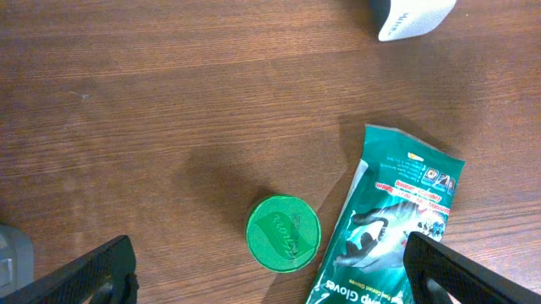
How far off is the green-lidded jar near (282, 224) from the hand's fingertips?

152 millimetres

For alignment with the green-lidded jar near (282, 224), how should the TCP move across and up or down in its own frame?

right: 11 millimetres and down: 92 millimetres

